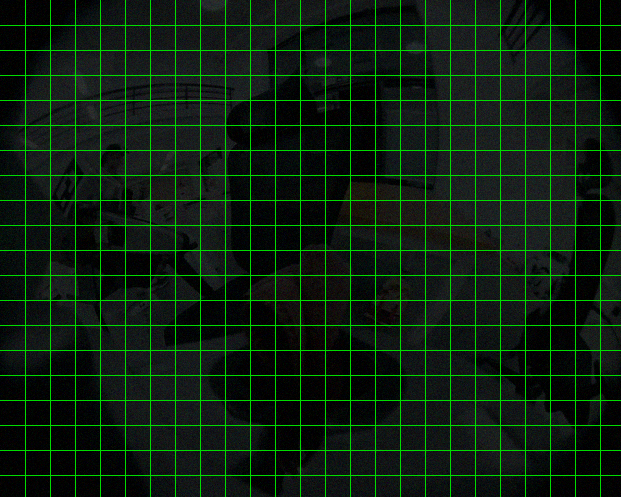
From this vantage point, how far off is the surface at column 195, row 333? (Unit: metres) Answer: 0.385 metres, roughly.
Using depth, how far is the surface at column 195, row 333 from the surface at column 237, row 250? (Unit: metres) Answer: I'd say 0.344 metres.
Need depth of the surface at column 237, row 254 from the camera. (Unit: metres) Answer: Around 0.575 metres.
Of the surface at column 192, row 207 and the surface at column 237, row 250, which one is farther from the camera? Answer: That's the surface at column 192, row 207.
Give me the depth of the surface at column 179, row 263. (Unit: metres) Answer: Approximately 0.440 metres.
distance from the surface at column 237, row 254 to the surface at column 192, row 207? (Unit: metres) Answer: Roughly 1.037 metres in a straight line.
